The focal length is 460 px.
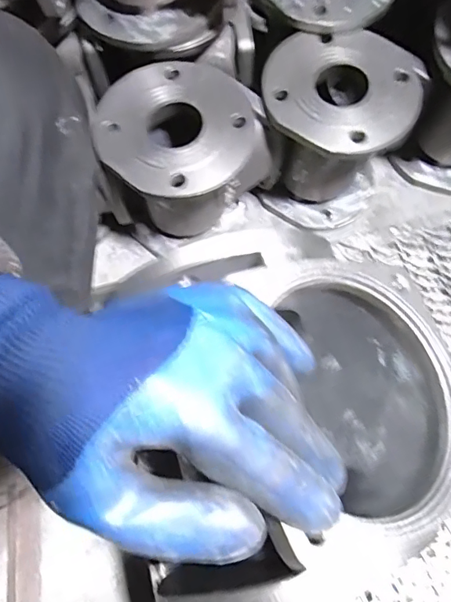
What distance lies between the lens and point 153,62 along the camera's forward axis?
545mm

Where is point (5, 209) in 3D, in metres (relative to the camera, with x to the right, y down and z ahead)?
(-0.131, -0.055, 0.274)

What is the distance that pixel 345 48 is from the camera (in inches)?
21.28

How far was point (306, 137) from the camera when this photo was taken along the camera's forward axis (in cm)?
51.9

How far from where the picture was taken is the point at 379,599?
1.232 ft

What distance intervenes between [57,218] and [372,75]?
419 mm

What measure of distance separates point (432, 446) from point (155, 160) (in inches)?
15.09

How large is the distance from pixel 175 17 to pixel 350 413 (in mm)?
484

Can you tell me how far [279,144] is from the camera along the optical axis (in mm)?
573

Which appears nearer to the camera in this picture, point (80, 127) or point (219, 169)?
point (80, 127)

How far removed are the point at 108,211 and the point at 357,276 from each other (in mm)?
436

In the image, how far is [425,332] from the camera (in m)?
0.288

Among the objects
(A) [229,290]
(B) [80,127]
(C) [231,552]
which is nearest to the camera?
(C) [231,552]

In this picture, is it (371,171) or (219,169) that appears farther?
(371,171)

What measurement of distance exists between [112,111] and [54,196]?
28.5cm

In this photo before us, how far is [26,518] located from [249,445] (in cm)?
48.6

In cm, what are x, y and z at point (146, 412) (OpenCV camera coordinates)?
(-2.7, 3.8, 15.6)

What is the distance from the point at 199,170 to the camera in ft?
1.641

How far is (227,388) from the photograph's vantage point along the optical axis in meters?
0.169

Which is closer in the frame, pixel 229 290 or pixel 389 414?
pixel 229 290

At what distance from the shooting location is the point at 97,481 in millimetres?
158

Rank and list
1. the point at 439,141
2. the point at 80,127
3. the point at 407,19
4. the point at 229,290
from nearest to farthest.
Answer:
the point at 229,290 < the point at 80,127 < the point at 407,19 < the point at 439,141

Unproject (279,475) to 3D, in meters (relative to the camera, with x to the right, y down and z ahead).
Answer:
(0.020, 0.066, 0.174)
